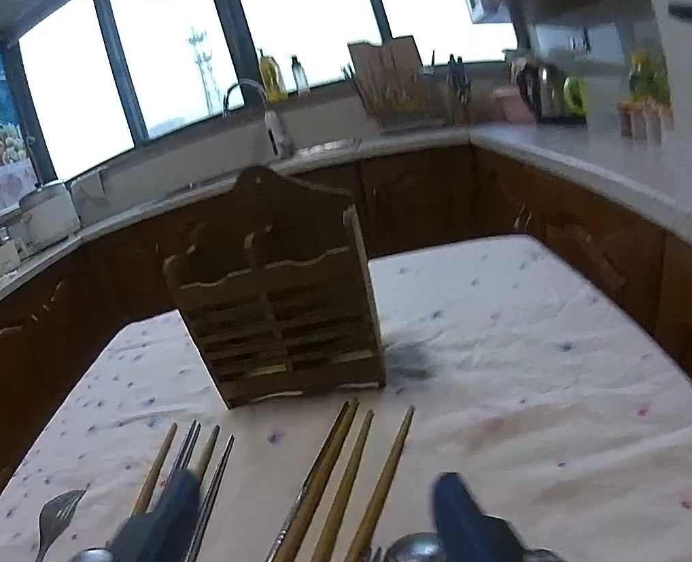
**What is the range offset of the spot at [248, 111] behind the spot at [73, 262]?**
About 1.3 feet.

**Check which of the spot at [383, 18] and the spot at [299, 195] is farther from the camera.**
The spot at [383, 18].

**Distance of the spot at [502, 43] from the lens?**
About 5.6 feet.

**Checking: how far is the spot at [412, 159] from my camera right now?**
About 4.1 feet.

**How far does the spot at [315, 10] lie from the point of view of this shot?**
About 5.5 feet.

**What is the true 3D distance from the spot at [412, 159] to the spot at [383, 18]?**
About 3.1 feet.

